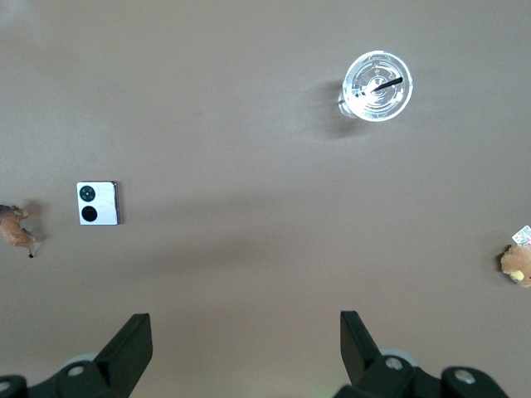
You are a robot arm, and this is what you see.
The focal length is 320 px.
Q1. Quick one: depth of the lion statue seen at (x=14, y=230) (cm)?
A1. 62.3 cm

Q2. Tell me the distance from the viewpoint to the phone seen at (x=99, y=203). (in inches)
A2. 24.5 in

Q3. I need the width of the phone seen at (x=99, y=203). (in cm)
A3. 8.1 cm

